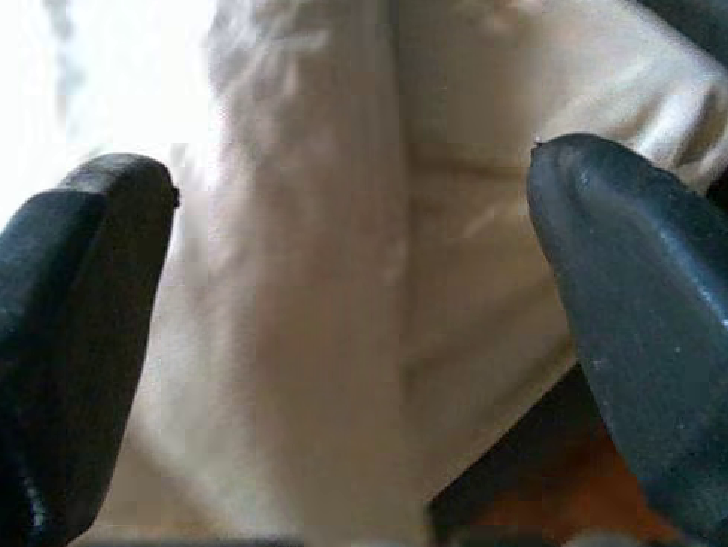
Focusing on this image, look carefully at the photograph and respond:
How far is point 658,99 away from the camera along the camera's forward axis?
1.178ft

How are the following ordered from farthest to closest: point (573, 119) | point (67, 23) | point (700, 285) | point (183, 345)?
point (573, 119), point (67, 23), point (183, 345), point (700, 285)

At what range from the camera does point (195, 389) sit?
17.5 cm

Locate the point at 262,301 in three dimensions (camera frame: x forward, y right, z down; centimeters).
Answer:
(18.7, -3.2, 0.9)

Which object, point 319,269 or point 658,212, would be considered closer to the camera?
point 658,212

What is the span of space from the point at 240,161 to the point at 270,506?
4.40 inches

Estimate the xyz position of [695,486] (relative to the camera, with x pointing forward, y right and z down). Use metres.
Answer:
(0.063, 0.034, 0.022)

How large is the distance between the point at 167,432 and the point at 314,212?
0.291 feet

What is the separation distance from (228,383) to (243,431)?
0.015m

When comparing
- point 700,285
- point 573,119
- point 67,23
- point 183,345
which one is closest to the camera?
point 700,285

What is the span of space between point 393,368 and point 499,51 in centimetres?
25.8

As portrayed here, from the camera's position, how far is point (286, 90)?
0.231 meters

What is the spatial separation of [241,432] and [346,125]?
13.2 centimetres

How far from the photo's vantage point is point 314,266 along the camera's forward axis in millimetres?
206

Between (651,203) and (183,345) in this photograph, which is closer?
(651,203)

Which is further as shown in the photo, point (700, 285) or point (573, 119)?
point (573, 119)

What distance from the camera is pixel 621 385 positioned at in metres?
0.074

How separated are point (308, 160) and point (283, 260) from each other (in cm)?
4.6

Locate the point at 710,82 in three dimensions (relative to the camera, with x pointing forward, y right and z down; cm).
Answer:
(36.4, 21.2, -11.7)

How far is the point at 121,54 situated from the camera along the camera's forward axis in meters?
0.237

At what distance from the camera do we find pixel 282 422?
0.182 meters

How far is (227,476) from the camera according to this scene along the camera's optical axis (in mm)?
177

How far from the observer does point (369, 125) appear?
0.890ft
